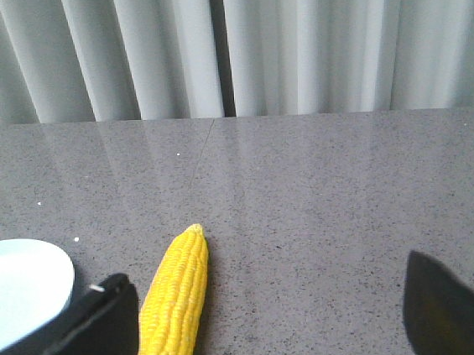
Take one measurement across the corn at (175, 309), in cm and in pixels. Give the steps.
Real size: about 4.6 cm
Opposite edges: (144, 303), (200, 315)
Size in pixels = sqrt((200 - 144)^2 + (315 - 303)^2) = 57 px
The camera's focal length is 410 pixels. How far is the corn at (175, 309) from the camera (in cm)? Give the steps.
Distance from the camera = focal length * real size / size in pixels = 410 * 4.6 / 57 = 33.1 cm
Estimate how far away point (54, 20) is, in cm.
70.1
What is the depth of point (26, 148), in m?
0.69
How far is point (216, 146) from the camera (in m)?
0.66
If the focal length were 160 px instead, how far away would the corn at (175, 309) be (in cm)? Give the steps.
Distance from the camera = focal length * real size / size in pixels = 160 * 4.6 / 57 = 12.9 cm
